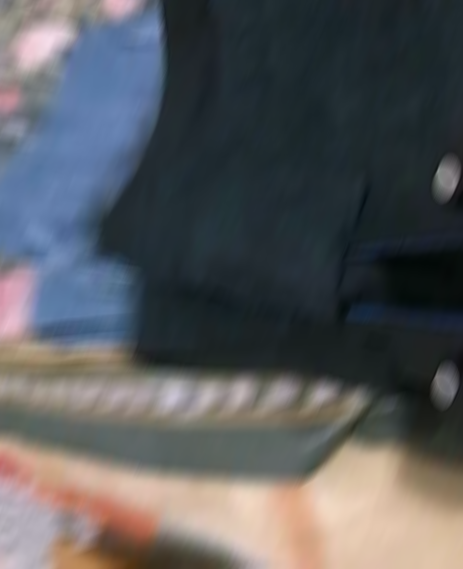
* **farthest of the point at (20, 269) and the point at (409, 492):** The point at (20, 269)
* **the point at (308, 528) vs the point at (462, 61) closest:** The point at (462, 61)
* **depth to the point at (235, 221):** 12.3 centimetres
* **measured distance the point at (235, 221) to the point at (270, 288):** 2.1 centimetres
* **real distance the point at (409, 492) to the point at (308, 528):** 5.0 centimetres
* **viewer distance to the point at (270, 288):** 11.6 centimetres
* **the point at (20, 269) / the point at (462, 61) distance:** 19.9 centimetres
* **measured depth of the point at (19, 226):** 19.1 centimetres
